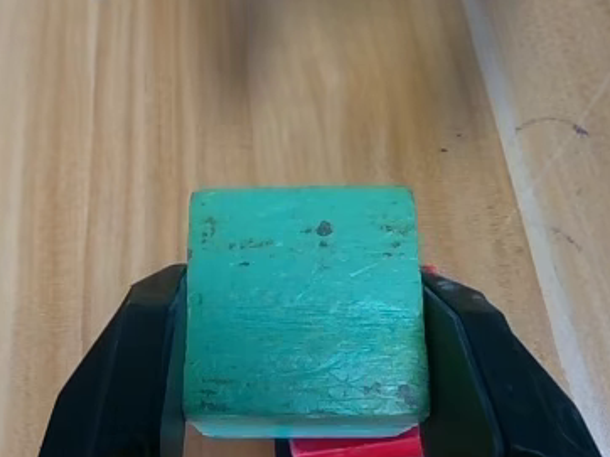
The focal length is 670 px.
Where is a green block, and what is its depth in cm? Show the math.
Position in the image: (307, 322)
Edges: (306, 188), (306, 435)
Size in the image = 435 − 188 = 247 px
Physical size ≈ 4.2 cm
Depth = focal length × physical size ÷ size in the image = 670 × 4.2 ÷ 247 = 11.4 cm
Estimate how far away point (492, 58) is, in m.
0.232
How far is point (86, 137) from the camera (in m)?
0.241
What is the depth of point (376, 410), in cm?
10.2
